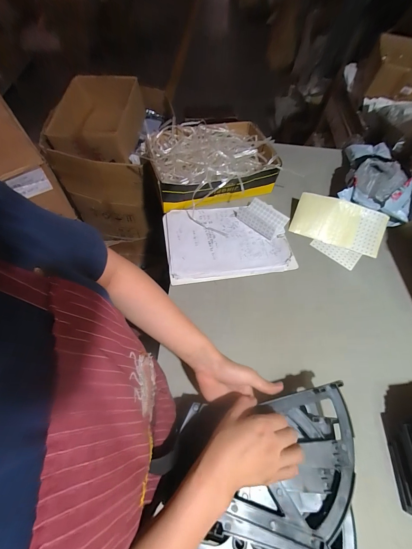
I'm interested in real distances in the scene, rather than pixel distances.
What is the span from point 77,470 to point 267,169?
709 mm

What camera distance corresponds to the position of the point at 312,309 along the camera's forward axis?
57.4cm

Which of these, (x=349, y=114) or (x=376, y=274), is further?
(x=349, y=114)

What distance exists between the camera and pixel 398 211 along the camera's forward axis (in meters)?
0.66

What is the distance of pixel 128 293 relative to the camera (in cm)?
40.7

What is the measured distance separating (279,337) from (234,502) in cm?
29.1

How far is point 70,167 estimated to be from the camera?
829 mm

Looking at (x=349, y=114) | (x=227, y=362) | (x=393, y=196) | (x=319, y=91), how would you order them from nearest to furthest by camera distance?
1. (x=227, y=362)
2. (x=393, y=196)
3. (x=349, y=114)
4. (x=319, y=91)

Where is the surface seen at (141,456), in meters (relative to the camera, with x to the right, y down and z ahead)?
(-0.065, 0.186, 0.251)

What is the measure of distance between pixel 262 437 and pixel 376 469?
0.28 m

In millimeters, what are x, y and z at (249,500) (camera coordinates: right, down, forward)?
(63, 329, 359)

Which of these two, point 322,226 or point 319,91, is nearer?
point 322,226

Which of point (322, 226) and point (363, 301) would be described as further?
point (322, 226)

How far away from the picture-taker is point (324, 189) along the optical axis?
84.0 centimetres

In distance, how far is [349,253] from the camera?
2.191 ft

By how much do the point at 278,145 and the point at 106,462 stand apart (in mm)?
993

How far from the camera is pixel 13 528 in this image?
13.3cm

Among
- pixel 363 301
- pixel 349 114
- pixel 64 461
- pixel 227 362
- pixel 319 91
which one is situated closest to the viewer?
pixel 64 461

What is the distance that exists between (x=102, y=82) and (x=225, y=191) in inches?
30.47

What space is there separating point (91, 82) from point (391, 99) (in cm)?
120.9

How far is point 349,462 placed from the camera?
0.38m

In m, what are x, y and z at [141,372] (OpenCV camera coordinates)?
(-0.080, 0.121, 0.302)

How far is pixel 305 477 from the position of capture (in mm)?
378
